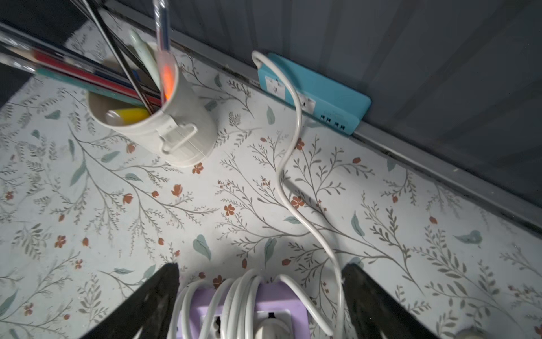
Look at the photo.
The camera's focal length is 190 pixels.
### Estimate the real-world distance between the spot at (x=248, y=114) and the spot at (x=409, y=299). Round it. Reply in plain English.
Estimated: 28 cm.

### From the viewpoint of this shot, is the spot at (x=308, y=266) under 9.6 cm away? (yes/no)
no

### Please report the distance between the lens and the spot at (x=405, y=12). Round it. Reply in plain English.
Roughly 15 cm.

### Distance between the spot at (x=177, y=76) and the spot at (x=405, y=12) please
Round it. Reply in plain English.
20 cm

